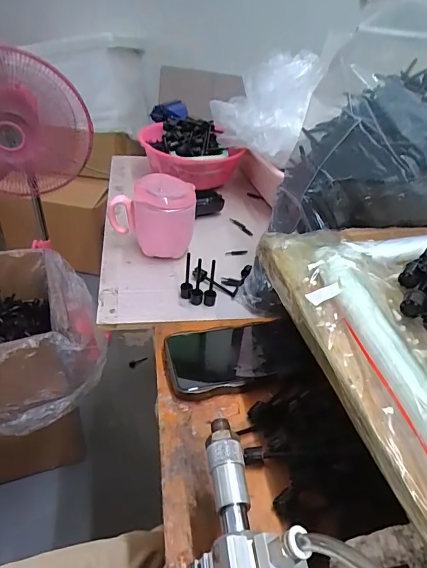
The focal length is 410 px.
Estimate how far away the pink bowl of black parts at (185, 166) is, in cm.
74.8
